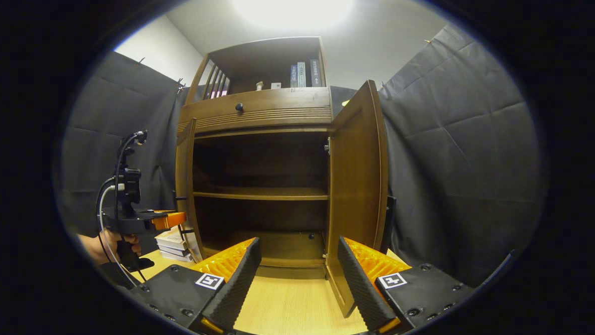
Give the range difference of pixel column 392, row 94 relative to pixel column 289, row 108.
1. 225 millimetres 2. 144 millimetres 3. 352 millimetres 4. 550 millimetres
4. 550 millimetres
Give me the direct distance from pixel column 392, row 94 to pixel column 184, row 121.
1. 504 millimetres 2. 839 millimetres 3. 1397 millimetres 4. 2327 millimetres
3. 1397 millimetres
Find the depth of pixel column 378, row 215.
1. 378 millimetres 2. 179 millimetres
2. 179 millimetres
